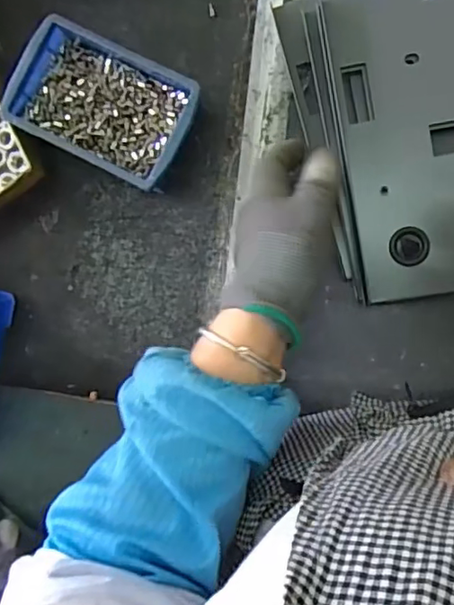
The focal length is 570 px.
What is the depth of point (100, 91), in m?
0.45
